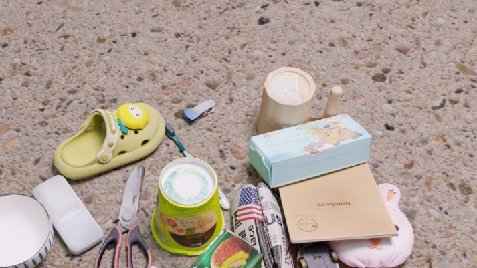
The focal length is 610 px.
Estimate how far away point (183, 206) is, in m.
0.820
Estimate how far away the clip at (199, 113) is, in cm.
102.9
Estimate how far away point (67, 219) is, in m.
0.917
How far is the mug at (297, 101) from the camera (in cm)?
97.5
